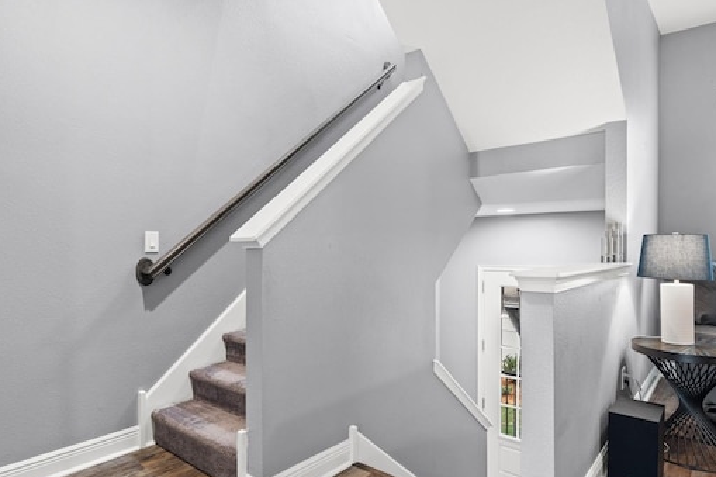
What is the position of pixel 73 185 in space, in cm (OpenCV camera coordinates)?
(-134, -25, 217)

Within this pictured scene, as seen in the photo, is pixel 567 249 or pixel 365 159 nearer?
pixel 365 159

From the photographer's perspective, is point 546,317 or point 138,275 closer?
point 546,317

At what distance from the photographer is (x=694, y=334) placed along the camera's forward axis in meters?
2.72

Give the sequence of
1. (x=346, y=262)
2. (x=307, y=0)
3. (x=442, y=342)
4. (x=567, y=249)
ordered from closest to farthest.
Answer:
(x=346, y=262), (x=307, y=0), (x=567, y=249), (x=442, y=342)

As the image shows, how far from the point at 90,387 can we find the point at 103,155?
1.13m

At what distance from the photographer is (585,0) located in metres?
2.41

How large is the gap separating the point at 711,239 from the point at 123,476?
4.65m

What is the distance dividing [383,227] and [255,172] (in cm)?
106

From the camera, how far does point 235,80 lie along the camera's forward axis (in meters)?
2.99

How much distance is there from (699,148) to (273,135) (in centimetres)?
365

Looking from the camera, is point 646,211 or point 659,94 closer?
point 646,211

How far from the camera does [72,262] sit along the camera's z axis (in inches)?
84.7

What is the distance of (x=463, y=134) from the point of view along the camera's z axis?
3244 mm

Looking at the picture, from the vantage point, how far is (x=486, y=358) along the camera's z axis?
186 inches

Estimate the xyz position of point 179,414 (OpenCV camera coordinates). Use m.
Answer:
(-0.93, 0.92, 2.38)

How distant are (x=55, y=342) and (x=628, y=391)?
10.3 feet

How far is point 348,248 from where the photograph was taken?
2.29 m

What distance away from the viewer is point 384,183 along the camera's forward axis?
2.54 metres

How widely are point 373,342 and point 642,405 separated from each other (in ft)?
4.55

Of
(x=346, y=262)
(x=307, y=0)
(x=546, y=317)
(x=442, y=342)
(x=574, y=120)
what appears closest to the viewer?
(x=546, y=317)

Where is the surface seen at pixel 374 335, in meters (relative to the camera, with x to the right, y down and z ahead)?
(0.09, 0.51, 2.45)

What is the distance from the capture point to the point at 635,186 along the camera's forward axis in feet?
10.3
